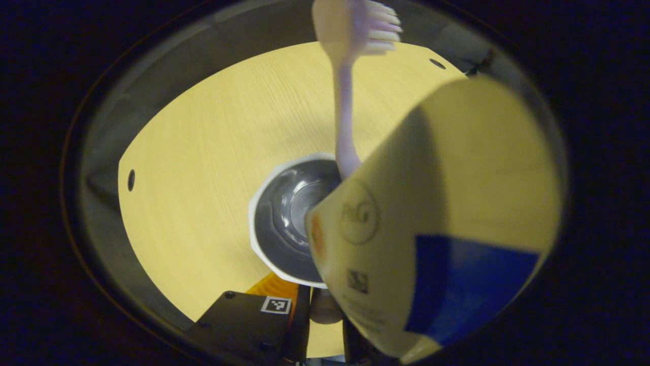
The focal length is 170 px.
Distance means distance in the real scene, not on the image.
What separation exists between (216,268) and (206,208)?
119 millimetres

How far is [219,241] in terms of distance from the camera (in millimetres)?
198

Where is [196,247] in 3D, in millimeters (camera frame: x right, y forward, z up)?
(-225, 197, -124)

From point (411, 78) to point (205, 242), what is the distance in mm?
502

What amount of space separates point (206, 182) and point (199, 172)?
2.8cm

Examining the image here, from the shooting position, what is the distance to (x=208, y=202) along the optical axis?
208 mm

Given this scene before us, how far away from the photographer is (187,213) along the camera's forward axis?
0.204m

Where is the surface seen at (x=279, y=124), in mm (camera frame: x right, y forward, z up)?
(-68, 221, 104)

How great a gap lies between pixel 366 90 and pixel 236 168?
9.71 inches

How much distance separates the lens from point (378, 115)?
0.214 meters

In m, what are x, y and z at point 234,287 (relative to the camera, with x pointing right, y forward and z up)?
(-0.156, 0.195, -0.200)

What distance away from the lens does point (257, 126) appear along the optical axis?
8.68 inches

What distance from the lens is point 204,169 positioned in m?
0.214

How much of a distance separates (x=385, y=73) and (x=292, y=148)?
9.29 inches

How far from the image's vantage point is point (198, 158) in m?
0.215

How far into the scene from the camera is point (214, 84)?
0.220m

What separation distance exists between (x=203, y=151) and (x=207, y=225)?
141mm

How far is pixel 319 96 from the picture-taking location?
0.221m
